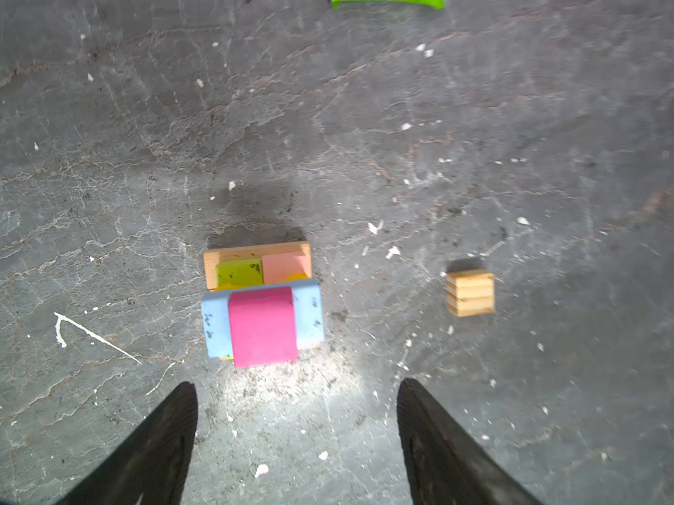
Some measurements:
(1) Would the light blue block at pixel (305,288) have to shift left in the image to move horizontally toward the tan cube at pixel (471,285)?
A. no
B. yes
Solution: A. no
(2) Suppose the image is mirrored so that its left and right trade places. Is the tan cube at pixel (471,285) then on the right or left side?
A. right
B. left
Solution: B. left
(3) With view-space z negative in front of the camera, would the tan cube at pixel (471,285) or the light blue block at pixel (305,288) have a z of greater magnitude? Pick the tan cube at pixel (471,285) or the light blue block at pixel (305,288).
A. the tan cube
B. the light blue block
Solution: A. the tan cube
